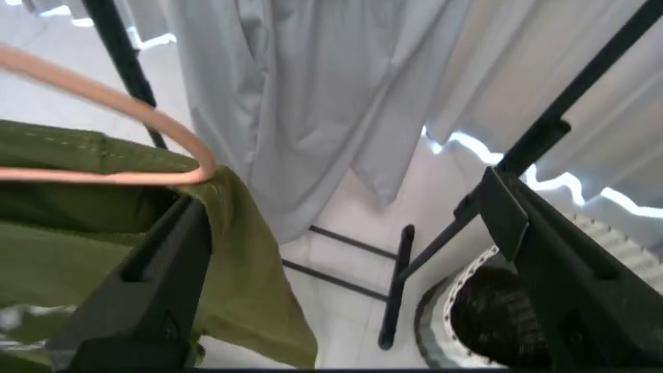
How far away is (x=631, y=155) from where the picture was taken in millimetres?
1163

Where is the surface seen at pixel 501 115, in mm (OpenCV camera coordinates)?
(649, -259, 1245)

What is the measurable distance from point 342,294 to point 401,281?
183mm

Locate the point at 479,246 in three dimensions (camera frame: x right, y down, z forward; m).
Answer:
(0.524, 0.213, 1.159)

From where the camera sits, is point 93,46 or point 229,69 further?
point 93,46

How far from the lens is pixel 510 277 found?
94.8cm

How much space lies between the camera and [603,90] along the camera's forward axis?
1.030 m

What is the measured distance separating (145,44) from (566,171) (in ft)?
6.153

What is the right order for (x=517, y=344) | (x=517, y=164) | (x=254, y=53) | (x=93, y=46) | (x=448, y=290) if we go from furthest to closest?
(x=93, y=46)
(x=517, y=344)
(x=448, y=290)
(x=517, y=164)
(x=254, y=53)

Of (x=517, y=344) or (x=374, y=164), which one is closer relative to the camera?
(x=374, y=164)

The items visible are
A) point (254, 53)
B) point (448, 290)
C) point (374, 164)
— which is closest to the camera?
point (254, 53)

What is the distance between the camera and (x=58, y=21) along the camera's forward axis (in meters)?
1.496

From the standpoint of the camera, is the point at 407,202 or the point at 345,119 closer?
the point at 345,119

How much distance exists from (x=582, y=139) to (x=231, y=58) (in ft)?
4.270

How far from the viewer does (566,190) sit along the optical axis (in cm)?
134.8

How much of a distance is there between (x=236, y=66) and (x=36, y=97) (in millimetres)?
1372

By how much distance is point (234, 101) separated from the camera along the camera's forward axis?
39.8 centimetres

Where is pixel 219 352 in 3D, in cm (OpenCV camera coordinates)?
(-29.5, 45.3, 89.3)

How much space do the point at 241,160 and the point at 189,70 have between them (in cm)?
15.3

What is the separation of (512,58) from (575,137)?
39.9 centimetres

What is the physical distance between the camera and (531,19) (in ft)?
3.115

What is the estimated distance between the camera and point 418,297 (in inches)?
40.75

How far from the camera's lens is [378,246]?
111.5 centimetres
